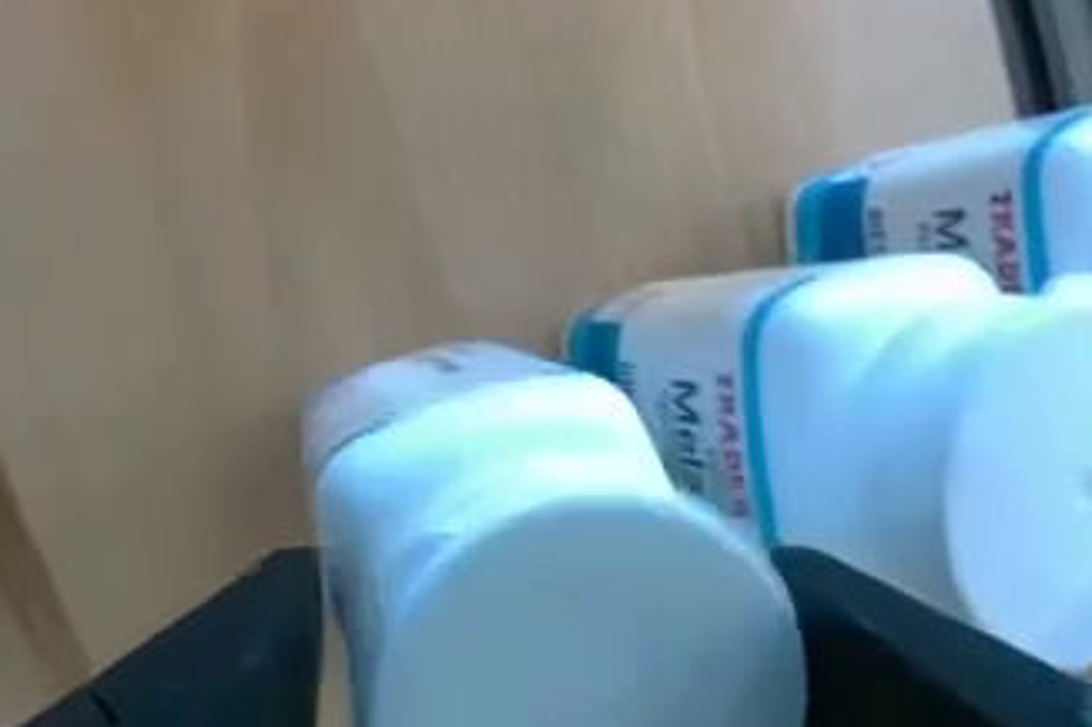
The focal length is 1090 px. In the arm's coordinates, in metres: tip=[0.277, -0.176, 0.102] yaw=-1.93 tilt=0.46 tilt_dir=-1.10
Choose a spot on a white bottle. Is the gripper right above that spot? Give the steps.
White bottle: at (557, 631)
Spot straight below the gripper: (584, 622)
Gap right in the image: about -0.010 m
Gap up in the image: about 0.003 m
Image right, in the arm's axes = (cos(yaw), sin(yaw)) = (cos(-1.93), sin(-1.93)) = (-0.352, -0.936)
Image up, in the arm's axes = (-sin(yaw), cos(yaw)) = (0.936, -0.352)
Move = gap right * image right + gap up * image up = -0.010 * (-0.352, -0.936) + 0.003 * (0.936, -0.352) = (0.006, 0.008) m
New position = tip + move = (0.277, -0.176) + (0.006, 0.008) = (0.283, -0.168) m
Length of the move = sqrt(0.006^2 + 0.008^2) = 0.010 m
Lined up (within 0.02 m)? 0.010 < 0.02, so yes
